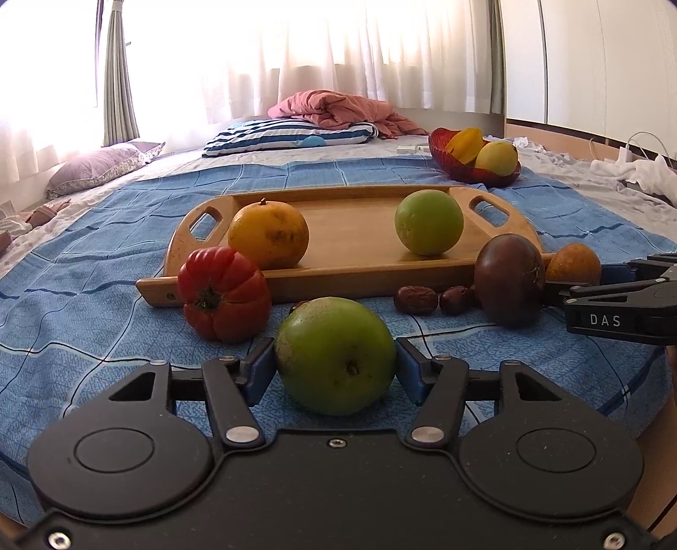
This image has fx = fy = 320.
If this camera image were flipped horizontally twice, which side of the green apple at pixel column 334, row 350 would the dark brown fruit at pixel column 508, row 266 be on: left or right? right
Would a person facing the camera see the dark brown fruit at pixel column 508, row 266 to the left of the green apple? yes
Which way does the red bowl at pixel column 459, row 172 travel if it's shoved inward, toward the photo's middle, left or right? left
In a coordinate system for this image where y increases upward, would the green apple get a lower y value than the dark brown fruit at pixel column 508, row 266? yes
